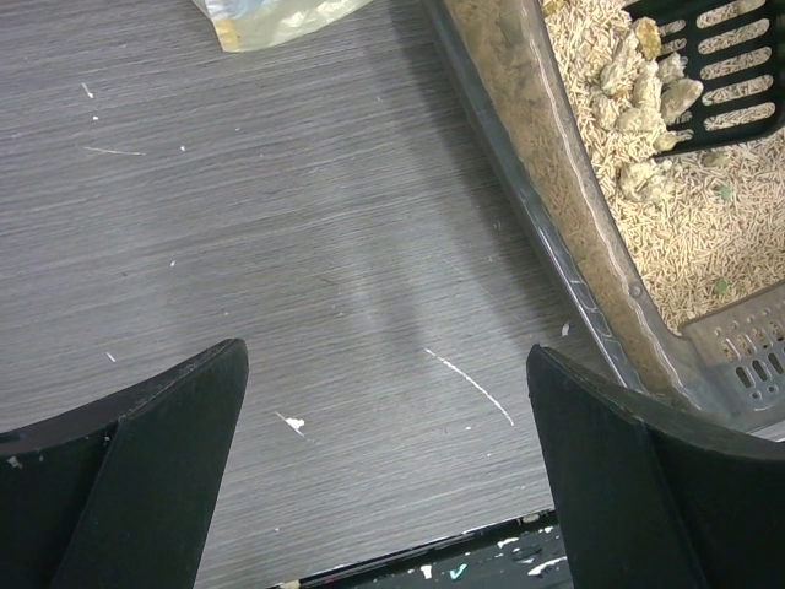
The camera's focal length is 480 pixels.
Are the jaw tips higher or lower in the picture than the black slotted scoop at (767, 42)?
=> lower
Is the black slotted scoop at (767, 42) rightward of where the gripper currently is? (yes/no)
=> yes
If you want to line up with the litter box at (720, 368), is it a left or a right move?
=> right
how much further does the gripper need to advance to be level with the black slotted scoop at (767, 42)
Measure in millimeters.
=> about 228 mm
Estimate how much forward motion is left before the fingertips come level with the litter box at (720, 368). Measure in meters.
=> about 0.049 m
